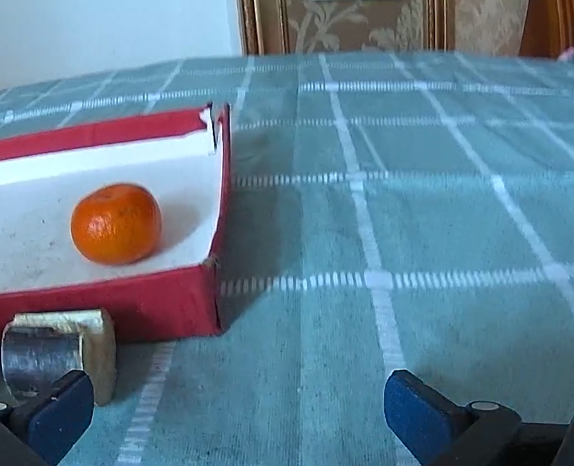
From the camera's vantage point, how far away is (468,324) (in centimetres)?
19.6

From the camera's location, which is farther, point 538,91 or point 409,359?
point 538,91

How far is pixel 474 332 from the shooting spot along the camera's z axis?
19.2 cm

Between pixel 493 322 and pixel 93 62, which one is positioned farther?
pixel 93 62

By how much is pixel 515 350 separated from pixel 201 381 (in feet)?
0.401

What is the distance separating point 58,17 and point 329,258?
81.5 centimetres

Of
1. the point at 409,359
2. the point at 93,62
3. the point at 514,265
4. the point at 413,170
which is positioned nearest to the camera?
the point at 409,359

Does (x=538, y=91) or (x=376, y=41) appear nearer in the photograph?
(x=538, y=91)

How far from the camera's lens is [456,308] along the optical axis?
20.4 cm

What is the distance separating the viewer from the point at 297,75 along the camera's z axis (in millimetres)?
537

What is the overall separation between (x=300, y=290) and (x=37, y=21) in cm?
84.0

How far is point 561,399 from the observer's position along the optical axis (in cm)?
15.7

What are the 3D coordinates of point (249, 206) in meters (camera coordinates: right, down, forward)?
(-0.021, -0.015, 0.286)

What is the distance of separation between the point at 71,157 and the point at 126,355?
0.199 m

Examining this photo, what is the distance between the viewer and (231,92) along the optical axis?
487mm

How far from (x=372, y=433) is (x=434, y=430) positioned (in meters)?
0.055

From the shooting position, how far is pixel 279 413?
0.533 feet

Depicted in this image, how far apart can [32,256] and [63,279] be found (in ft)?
0.116

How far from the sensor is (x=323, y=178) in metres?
0.313

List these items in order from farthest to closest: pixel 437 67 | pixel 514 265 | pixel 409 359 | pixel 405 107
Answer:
pixel 437 67 → pixel 405 107 → pixel 514 265 → pixel 409 359

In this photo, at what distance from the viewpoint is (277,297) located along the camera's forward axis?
217 millimetres

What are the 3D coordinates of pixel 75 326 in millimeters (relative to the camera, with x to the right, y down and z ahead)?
(-73, 32, 161)

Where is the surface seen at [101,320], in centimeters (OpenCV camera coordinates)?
(-6.4, 3.0, 16.5)
